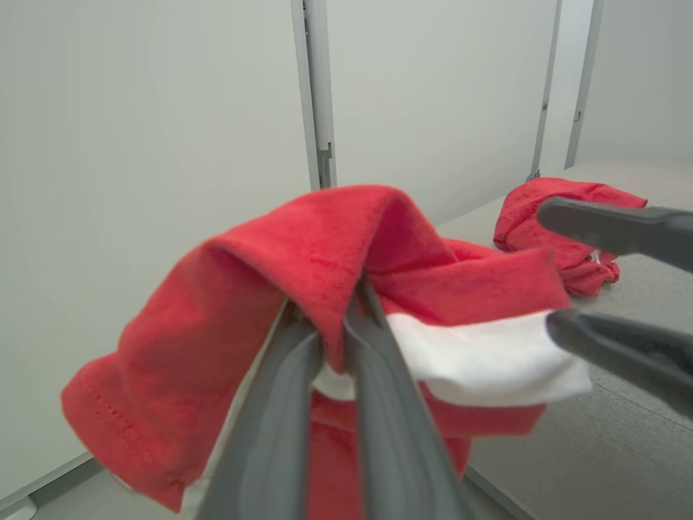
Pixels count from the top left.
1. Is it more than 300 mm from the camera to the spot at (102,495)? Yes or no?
Yes.
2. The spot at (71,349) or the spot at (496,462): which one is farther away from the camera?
The spot at (71,349).
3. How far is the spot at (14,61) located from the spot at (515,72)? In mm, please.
1279 mm.
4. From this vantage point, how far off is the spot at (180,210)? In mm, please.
599 mm.
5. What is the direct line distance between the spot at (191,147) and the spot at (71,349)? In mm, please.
381 mm.
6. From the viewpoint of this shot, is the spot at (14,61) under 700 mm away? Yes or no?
Yes.
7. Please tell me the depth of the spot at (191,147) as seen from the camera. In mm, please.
577 mm.
